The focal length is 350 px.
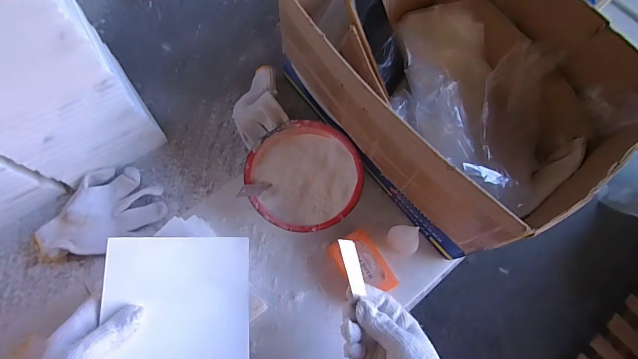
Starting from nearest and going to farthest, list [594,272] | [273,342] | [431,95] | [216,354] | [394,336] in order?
1. [394,336]
2. [216,354]
3. [273,342]
4. [431,95]
5. [594,272]

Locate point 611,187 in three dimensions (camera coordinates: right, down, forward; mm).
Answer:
(1170, 32, 1390)

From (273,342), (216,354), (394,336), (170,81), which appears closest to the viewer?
(394,336)

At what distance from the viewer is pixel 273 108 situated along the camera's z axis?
525mm

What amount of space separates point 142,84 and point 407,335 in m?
0.573

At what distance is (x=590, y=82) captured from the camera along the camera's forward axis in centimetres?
45.8

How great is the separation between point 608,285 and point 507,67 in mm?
1077

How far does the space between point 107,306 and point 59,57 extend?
0.841 ft

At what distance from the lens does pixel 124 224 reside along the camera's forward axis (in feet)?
1.674

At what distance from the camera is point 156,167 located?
0.558 meters

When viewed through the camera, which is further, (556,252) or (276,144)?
(556,252)

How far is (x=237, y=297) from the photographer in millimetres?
415

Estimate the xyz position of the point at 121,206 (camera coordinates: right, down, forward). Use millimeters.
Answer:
(-294, 40, 519)

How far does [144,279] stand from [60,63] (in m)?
0.242

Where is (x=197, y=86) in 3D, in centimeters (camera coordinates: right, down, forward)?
(-21.4, -16.4, 61.4)

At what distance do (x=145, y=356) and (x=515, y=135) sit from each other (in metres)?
0.547

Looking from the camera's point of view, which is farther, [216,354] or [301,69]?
[301,69]

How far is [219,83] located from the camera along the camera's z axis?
2.019 feet

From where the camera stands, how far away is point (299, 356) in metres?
0.463

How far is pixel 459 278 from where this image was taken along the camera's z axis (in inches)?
49.82

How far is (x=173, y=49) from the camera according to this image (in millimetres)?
636

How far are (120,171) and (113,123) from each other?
0.108 m

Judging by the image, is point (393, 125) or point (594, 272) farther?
point (594, 272)
